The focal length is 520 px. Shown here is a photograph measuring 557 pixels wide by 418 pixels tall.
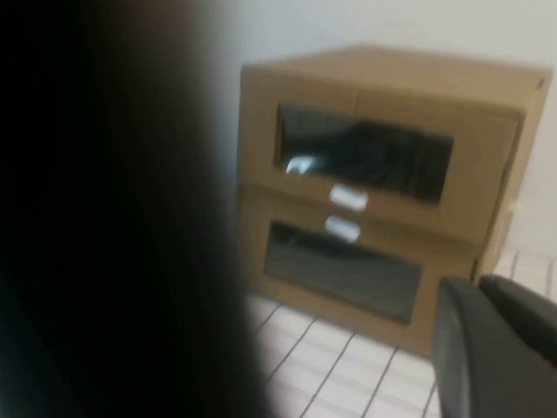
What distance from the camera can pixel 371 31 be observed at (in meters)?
0.867

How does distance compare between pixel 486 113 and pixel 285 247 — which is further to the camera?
pixel 285 247

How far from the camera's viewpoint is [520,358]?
0.233ft

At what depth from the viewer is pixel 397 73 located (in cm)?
58.4

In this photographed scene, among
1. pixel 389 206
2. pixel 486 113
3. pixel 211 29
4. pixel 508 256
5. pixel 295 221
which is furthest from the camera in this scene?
pixel 211 29

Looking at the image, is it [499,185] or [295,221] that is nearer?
[499,185]

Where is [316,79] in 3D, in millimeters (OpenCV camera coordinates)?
(45, -135, 525)

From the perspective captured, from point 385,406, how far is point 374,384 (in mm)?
29

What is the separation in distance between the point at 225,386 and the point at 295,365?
77mm

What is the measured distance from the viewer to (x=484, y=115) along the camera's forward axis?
1.488 feet

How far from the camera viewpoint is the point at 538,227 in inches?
31.27

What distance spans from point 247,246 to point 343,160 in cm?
17.2

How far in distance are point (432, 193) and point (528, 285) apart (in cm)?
32.0

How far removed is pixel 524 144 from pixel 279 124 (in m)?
0.246

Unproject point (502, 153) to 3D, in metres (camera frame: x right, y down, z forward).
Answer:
(0.198, -0.053, 0.454)

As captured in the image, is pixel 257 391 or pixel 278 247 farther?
pixel 278 247

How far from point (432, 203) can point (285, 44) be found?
554 mm

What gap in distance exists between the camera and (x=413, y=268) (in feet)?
1.748

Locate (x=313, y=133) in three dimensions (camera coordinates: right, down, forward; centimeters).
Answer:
(4.4, -8.4, 54.5)

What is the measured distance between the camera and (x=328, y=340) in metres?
0.582

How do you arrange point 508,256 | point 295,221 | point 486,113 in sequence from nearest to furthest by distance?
point 486,113 → point 295,221 → point 508,256

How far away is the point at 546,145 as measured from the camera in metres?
0.748

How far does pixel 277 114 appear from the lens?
556mm
